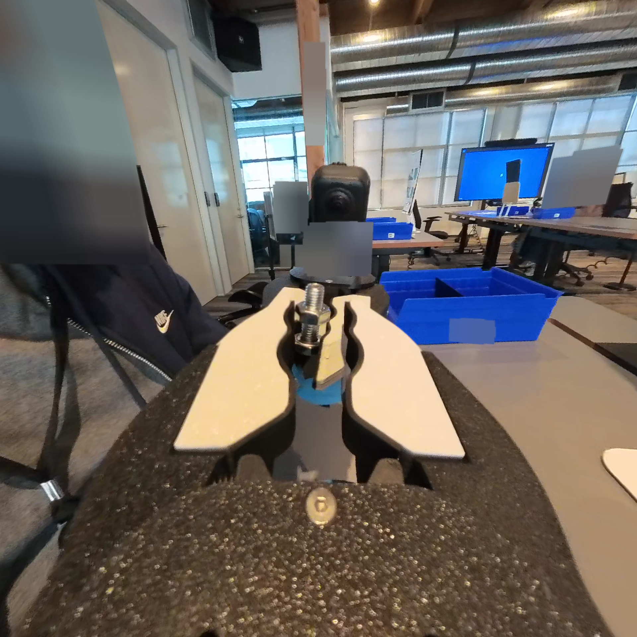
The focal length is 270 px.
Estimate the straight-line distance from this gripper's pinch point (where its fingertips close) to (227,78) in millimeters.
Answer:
4732

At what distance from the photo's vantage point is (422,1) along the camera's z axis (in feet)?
10.157

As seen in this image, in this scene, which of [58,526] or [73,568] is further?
[58,526]

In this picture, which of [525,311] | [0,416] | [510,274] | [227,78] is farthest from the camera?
[227,78]

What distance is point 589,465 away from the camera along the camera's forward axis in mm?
285

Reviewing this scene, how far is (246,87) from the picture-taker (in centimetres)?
364.1

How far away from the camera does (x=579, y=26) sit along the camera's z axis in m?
3.251

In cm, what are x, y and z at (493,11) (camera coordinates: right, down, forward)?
(229.7, -401.8, 350.1)

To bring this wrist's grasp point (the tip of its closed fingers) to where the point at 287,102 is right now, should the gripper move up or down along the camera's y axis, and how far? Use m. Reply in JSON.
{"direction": "up", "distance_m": 3.361}

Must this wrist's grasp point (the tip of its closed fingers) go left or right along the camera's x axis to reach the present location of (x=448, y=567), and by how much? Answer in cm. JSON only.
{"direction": "right", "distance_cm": 2.0}

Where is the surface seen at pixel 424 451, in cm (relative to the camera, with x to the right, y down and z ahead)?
(2.5, 3.2, 6.4)

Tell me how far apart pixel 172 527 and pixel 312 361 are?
0.105 meters

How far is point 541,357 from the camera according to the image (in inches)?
18.76

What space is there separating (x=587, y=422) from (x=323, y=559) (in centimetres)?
45.8

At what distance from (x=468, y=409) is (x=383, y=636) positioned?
0.053 m

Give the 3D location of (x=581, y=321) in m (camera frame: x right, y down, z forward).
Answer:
(0.583, 0.007, 0.592)

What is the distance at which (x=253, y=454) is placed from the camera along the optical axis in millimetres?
67

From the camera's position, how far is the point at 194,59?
2759 mm

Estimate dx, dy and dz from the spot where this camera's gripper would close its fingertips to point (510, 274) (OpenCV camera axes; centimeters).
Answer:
(43.1, -9.0, 45.7)

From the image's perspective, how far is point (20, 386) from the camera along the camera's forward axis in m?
0.198

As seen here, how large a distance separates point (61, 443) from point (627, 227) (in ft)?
9.675

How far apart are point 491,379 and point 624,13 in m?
5.586

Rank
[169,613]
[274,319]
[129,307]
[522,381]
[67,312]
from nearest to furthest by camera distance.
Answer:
[169,613]
[274,319]
[67,312]
[129,307]
[522,381]

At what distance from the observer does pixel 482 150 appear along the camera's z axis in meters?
4.892

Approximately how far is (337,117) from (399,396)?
614.4cm

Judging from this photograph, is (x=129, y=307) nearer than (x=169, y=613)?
No

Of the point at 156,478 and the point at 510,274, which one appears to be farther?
the point at 510,274
